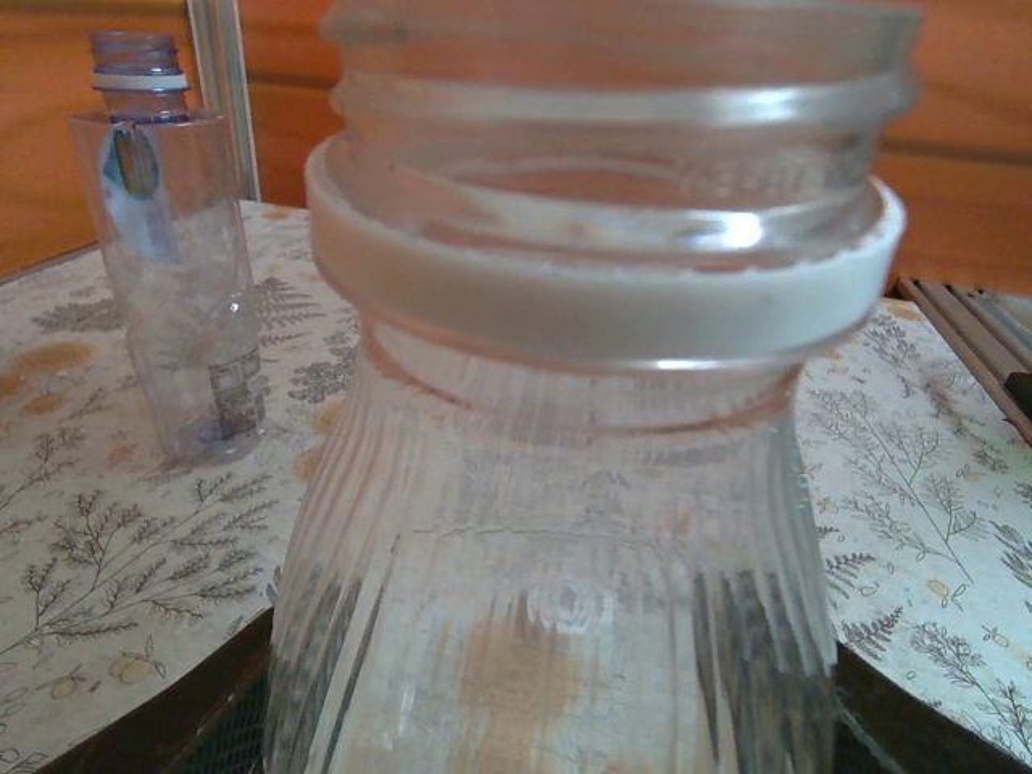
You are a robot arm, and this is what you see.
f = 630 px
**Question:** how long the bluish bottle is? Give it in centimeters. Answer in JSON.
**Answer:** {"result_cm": 17.9}

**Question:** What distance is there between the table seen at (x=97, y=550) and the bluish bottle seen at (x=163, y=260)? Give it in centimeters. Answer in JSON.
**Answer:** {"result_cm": 12.0}

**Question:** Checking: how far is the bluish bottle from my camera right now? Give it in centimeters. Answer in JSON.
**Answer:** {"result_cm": 25.1}

